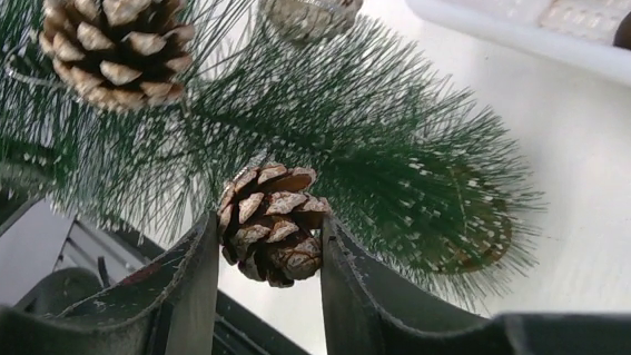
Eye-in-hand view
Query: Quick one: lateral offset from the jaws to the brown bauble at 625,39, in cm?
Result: Right 18.9 centimetres
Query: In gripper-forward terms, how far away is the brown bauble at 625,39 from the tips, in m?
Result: Around 0.121 metres
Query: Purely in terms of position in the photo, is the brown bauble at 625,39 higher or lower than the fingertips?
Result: Higher
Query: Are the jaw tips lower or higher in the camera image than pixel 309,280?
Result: Higher
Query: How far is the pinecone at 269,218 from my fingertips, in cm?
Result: Around 1.0 centimetres
